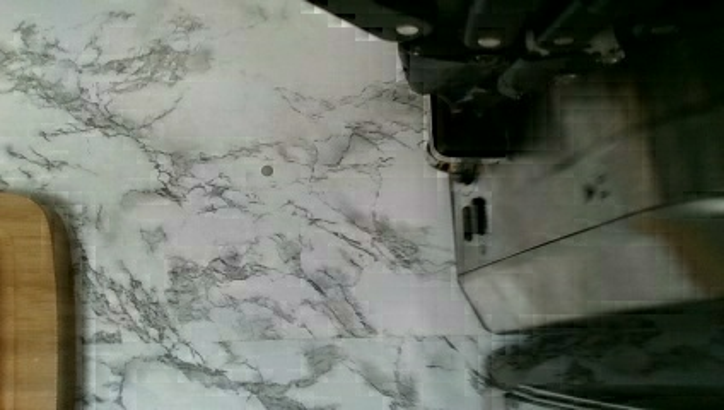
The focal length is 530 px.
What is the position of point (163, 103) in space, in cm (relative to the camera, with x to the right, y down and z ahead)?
(-11.0, -5.1, 28.1)

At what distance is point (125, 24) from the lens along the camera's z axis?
0.291m

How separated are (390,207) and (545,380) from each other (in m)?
0.118

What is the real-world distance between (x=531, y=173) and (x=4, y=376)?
9.02 inches

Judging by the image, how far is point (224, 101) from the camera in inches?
11.28

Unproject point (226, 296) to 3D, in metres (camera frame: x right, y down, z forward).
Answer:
(-0.071, 0.048, 0.260)

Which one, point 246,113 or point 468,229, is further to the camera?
point 246,113

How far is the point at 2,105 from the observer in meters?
0.271

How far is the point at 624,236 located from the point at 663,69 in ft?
0.140

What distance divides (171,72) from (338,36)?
0.095m

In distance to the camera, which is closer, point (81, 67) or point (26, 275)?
point (26, 275)

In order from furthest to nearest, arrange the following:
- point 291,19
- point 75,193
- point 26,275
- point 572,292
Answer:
point 291,19 > point 75,193 > point 26,275 > point 572,292

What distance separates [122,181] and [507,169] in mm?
191

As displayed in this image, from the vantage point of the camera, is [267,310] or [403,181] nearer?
[267,310]

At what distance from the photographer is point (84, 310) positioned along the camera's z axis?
24.9 cm

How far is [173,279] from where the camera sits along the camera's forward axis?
0.258 metres

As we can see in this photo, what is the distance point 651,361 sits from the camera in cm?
27.9

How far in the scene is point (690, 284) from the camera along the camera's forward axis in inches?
5.04

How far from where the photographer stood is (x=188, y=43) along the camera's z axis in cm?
29.2

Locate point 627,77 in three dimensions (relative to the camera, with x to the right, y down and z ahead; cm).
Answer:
(6.7, -3.2, 13.8)

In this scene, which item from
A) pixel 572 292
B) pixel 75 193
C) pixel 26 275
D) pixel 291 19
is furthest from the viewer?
pixel 291 19

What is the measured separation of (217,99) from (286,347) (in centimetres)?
13.6

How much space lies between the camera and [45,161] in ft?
0.872
